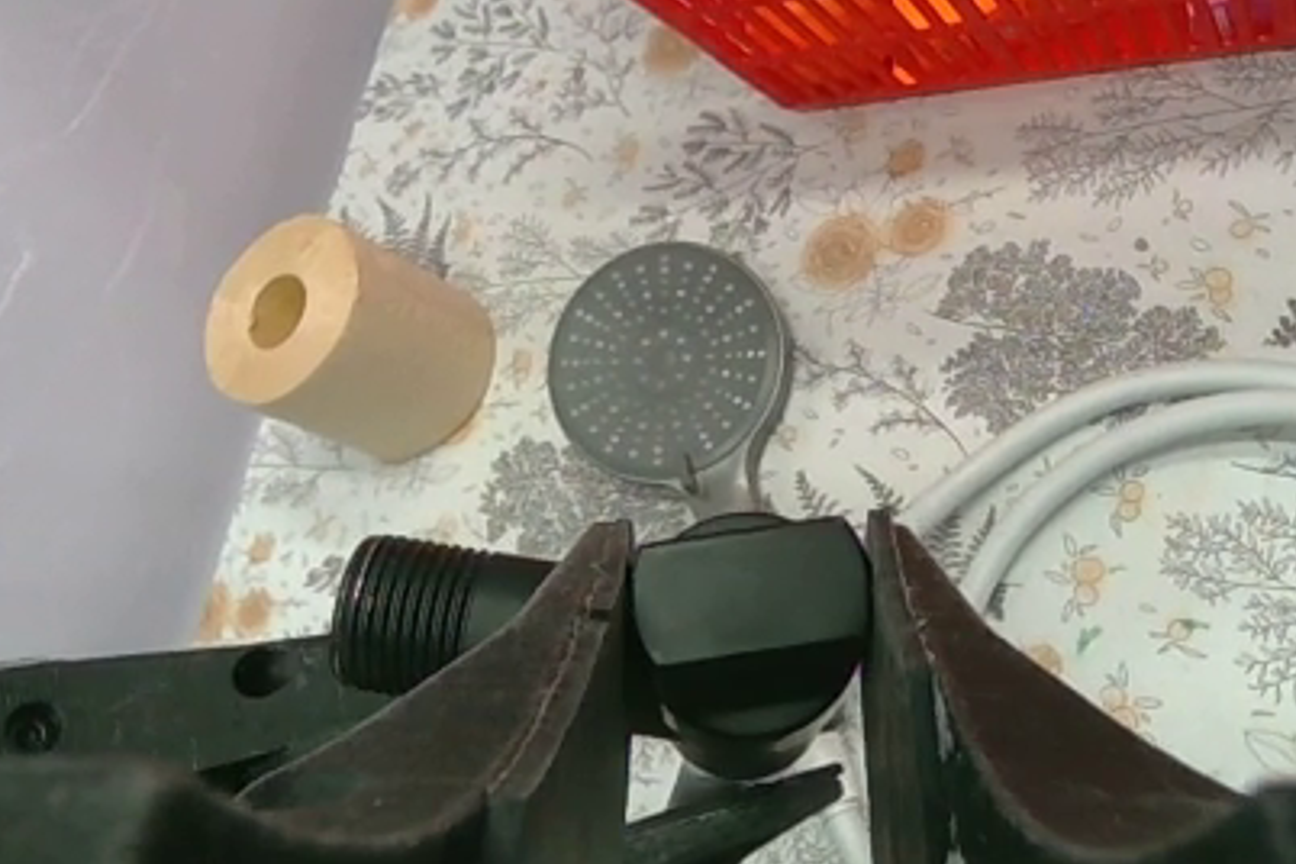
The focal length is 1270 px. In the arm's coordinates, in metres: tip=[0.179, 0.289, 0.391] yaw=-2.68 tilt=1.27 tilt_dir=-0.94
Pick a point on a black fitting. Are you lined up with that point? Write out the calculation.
Black fitting: at (743, 633)
Spot straight below the gripper: (756, 557)
Offset right in the picture ≈ 0.009 m
Offset up in the picture ≈ -0.012 m
Picture right, in the arm's axes = (cos(yaw), sin(yaw)) = (cos(-2.68), sin(-2.68)) = (-0.895, -0.445)
Picture up, in the arm's axes = (-sin(yaw), cos(yaw)) = (0.445, -0.895)
Move = offset right · picture right + offset up · picture up = 0.009 · (-0.895, -0.445) + (-0.012) · (0.445, -0.895) = (-0.013, 0.007) m
Goal = tip + move = (0.179, 0.289) + (-0.013, 0.007) = (0.166, 0.296) m
Length of the move = √((-0.013)² + 0.007²) = 0.015 m
Lined up (within 0.02 m)? 0.015 < 0.02, so yes
